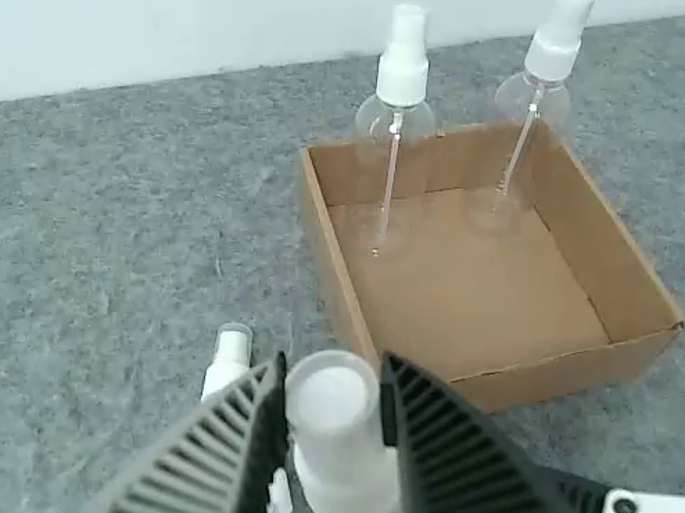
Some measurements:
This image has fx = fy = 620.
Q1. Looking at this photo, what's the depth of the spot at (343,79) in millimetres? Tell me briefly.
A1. Depth: 387mm.

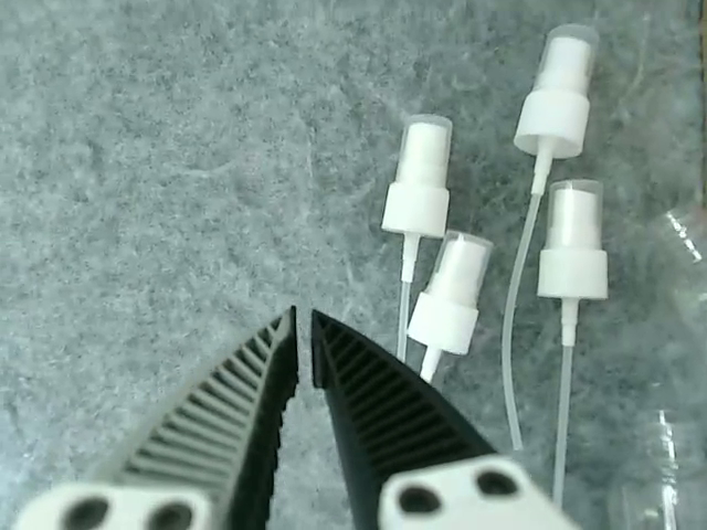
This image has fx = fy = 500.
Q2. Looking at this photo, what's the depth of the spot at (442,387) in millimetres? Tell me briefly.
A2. Depth: 184mm.

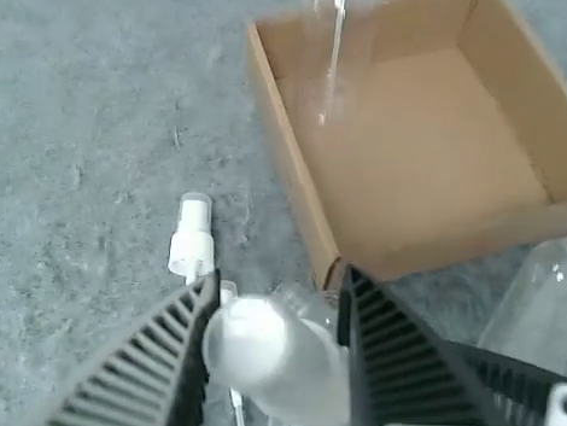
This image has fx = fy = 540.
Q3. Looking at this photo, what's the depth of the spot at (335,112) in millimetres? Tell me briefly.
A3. Depth: 316mm.

